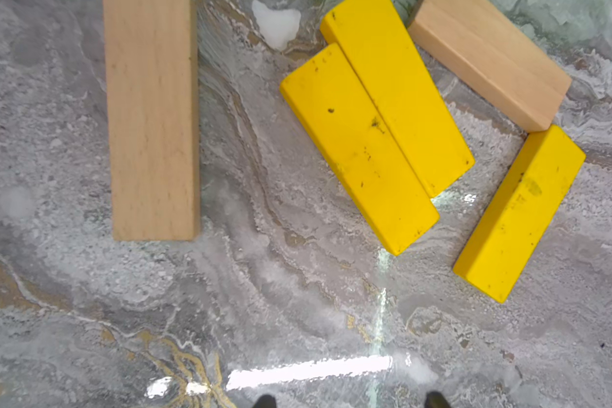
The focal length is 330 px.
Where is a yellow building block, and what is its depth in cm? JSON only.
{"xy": [327, 98], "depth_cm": 14.2}
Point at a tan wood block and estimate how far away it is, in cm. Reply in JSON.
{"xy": [152, 76], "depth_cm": 12.4}
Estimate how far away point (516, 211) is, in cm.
17.4
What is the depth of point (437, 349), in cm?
18.9
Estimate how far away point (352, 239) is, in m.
0.168
